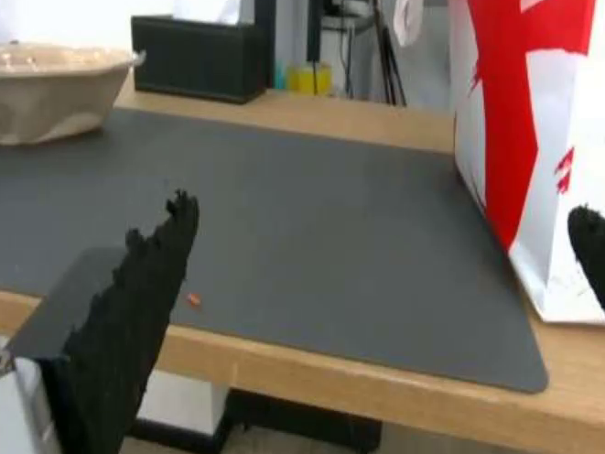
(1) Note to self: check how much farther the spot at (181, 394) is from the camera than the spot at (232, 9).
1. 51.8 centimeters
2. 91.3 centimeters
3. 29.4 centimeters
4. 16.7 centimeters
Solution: 1
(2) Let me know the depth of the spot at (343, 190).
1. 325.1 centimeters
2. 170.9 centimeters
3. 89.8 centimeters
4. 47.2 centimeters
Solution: 4
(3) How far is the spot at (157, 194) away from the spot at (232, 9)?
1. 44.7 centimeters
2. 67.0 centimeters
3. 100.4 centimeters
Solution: 1
